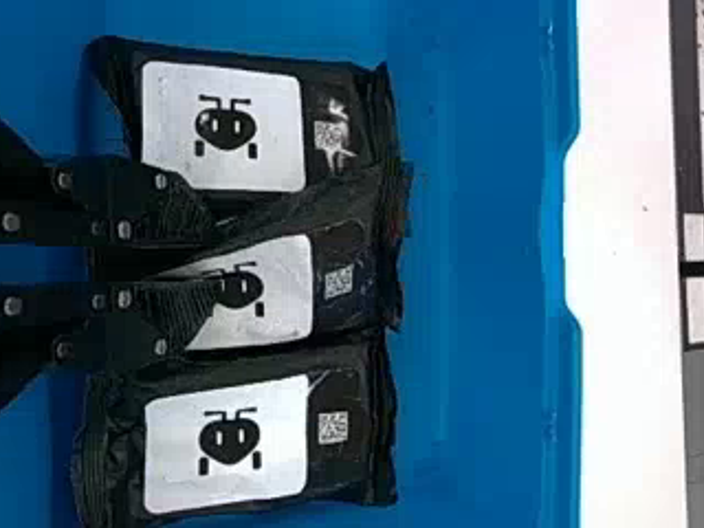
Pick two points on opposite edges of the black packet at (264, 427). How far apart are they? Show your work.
Physical size ≈ 13.2 cm
Edge pixels: (78, 444), (394, 416)
Size in pixels = √((394 − 78)² + (444 − 416)²) = 317 px
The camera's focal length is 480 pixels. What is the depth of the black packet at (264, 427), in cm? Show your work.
Depth = focal length × physical size / size in pixels = 480 × 13.2 / 317 = 20.0 cm
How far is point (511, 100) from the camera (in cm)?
24.0
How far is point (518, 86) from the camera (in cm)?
23.7
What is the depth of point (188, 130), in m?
0.20
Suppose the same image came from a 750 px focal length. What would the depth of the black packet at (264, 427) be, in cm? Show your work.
Depth = focal length × physical size / size in pixels = 750 × 13.2 / 317 = 31.2 cm
